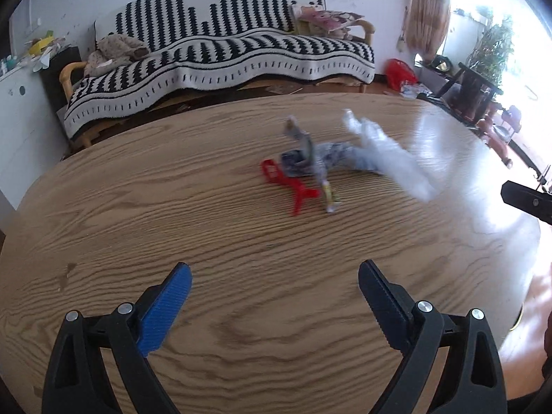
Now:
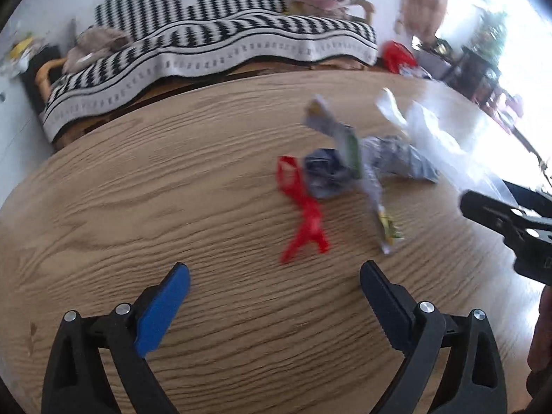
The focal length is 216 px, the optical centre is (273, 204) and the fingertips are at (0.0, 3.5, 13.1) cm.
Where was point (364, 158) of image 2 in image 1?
[316, 154]
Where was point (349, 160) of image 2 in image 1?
[307, 155]
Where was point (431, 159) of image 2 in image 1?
[372, 157]
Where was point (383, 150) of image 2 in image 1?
[332, 149]
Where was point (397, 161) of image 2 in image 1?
[344, 157]
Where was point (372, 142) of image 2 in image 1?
[326, 145]
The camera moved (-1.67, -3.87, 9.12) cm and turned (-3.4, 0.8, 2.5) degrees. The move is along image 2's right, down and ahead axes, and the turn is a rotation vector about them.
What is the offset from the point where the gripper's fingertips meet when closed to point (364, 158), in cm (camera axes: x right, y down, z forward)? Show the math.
Match in image 1: (316, 154)
Lens distortion: too large to triangulate
Estimated depth ≈ 12.4 cm
Right of the camera ≈ 5.7 cm
Down from the camera ≈ -2.8 cm
From the fingertips = (right, down, depth) - fingertips = (5.7, -2.8, 12.4) - (0.0, 3.5, 13.1) = (5.7, -6.3, -0.7) cm
Between the fingers? no
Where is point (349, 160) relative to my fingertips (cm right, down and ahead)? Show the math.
Match in image 1: (307, 155)
Lens distortion: small
Without the rotation = (307, 155) rotated by (3.4, -0.8, -2.5) degrees = (302, 140)
Disparity in x = 302 - 349 = -47 px
Pixels from centre = 302 - 273 = 29 px
Depth = (focal length × move right - pixels from centre × move ahead) / disparity = (216 × (-1.67) - 29 × 9.12) / (-47) = (-360.72 - 264.48) / (-47) = -625.2 / (-47) = 13.3 cm
Right of the camera ≈ 5.0 cm
Down from the camera ≈ -2.9 cm
From the fingertips = (right, down, depth) - fingertips = (5.0, -2.9, 13.3) - (0.0, 3.5, 13.1) = (5.0, -6.4, 0.2) cm
Between the fingers? no
